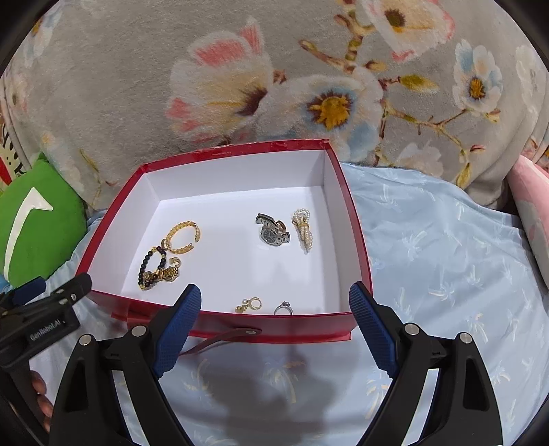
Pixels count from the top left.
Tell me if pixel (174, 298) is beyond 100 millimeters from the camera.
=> Yes
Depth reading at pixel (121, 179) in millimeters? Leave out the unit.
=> 350
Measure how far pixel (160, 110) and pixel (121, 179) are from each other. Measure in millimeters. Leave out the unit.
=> 184
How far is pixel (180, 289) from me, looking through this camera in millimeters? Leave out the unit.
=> 252
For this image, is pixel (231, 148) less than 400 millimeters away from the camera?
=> Yes
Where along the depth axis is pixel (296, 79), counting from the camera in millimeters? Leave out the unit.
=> 246
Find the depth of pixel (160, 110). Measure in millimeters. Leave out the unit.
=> 264
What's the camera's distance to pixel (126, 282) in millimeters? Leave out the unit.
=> 264
